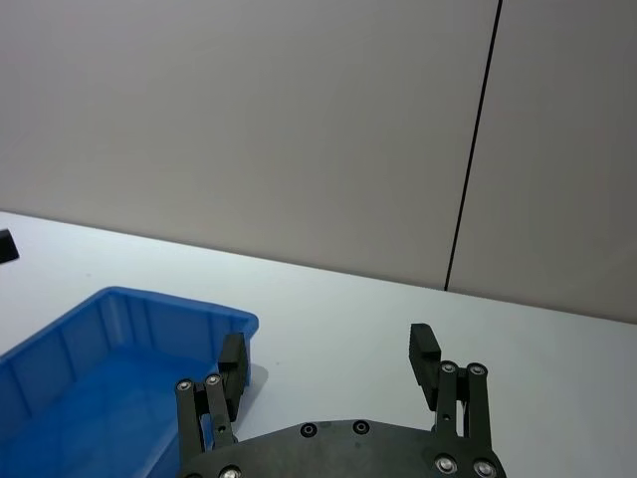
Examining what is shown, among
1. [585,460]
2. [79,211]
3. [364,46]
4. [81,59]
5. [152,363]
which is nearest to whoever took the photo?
[585,460]

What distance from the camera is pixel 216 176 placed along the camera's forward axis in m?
0.606

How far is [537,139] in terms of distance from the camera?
45.6 cm

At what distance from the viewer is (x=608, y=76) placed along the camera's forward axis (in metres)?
0.411

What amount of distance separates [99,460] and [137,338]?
5.27 inches

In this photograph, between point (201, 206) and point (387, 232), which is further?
point (201, 206)

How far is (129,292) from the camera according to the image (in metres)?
0.404

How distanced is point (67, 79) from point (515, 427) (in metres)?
0.753

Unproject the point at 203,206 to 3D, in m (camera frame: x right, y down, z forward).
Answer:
(-0.184, -0.053, 0.635)

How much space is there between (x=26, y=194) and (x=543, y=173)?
867 mm

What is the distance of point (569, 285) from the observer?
516mm

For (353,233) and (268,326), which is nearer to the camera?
(268,326)

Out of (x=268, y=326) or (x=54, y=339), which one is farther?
(x=268, y=326)

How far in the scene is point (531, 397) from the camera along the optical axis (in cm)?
38.8

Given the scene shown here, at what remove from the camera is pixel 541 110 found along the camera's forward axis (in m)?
0.442

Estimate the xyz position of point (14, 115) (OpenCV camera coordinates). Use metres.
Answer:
(-0.517, -0.213, 0.663)

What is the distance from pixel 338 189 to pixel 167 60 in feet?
0.998

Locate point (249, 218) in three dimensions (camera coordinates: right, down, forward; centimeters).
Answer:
(-10.7, -3.3, 62.0)

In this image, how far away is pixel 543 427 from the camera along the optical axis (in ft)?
1.170

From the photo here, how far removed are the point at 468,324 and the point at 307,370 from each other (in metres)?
0.220

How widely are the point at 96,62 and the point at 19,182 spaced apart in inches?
12.44

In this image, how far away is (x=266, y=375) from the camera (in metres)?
0.403

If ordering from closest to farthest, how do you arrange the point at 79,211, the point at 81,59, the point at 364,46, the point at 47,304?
the point at 364,46 → the point at 47,304 → the point at 81,59 → the point at 79,211
